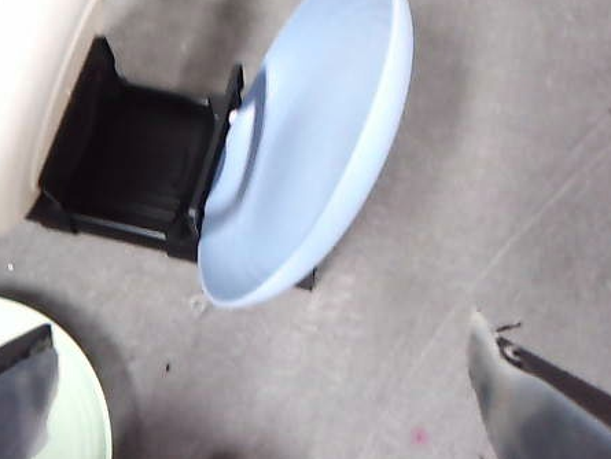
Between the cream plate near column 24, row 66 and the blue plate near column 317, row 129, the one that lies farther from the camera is the blue plate.
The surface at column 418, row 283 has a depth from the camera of 404 mm.
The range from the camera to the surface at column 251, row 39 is 463 mm.
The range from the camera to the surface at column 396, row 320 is 397 mm.
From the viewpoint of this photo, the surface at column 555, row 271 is 406 mm away.
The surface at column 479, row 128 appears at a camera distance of 437 mm.
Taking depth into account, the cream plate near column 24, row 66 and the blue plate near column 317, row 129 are 158 mm apart.
